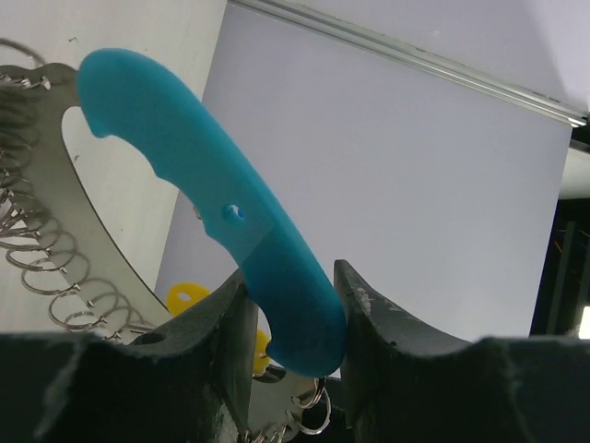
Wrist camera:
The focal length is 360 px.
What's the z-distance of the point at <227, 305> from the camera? Approximately 9.6 centimeters.
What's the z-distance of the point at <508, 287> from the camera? Approximately 88.2 centimeters.
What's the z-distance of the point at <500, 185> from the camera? Approximately 88.2 centimeters.
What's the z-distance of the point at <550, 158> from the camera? Approximately 91.3 centimeters.
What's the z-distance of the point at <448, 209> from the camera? Approximately 85.3 centimeters.
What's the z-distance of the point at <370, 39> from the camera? Approximately 80.2 centimeters.
